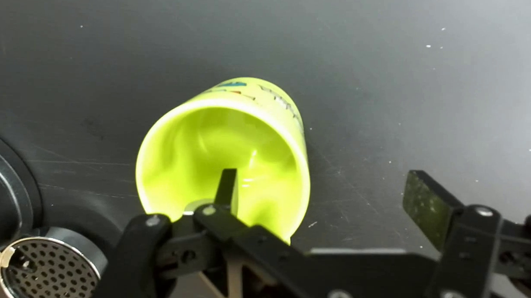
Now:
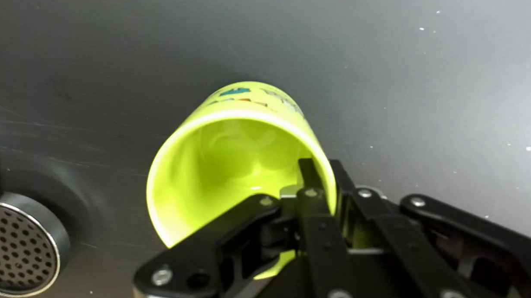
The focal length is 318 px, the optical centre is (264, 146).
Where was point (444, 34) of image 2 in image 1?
[452, 49]
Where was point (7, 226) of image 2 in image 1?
[55, 259]
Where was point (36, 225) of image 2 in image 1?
[80, 256]
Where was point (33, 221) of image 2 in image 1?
[77, 252]
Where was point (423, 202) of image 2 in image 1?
on the gripper
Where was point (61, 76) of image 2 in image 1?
[94, 118]
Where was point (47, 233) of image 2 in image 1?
[91, 263]
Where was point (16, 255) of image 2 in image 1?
[64, 285]
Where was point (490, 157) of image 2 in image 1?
[512, 163]
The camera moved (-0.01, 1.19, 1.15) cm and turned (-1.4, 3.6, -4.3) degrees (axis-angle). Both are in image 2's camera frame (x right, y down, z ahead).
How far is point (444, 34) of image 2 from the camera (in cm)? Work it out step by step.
Same point in image 1: (452, 49)
Lens distortion: small
Without the rotation = (452, 49) rotated by (1.4, -3.6, 4.3) degrees = (434, 57)
Disparity in y = 57 - 34 = 23 px
Pixels from centre = 57 - 146 = -89 px
Depth = (focal length * move down - pixels from centre * move ahead) / disparity = (318 * 1.19 - (-89) * 1.15) / 23 = (378.42 - (-102.35)) / 23 = 480.77 / 23 = 20.9 cm
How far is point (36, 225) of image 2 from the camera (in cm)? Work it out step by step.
Same point in image 1: (80, 256)
Lens distortion: small
Without the rotation = (80, 256) rotated by (1.4, -3.6, 4.3) degrees = (46, 236)
Disparity in y = 236 - 225 = 11 px
Pixels from centre = 236 - 146 = 90 px
Depth = (focal length * move down - pixels from centre * move ahead) / disparity = (318 * 1.19 - 90 * 1.15) / 11 = (378.42 - 103.5) / 11 = 274.92 / 11 = 25.0 cm
